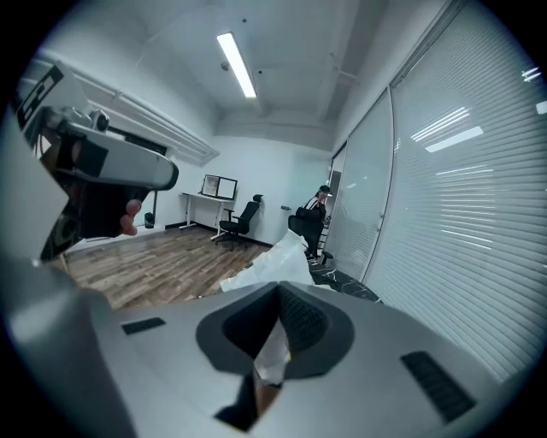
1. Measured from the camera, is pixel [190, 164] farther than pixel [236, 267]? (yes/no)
yes
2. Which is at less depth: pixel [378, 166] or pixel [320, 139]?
Pixel [378, 166] is closer to the camera.
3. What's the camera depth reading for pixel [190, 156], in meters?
Maybe 2.67 meters.
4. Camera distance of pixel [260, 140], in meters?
It's 2.87 meters away.
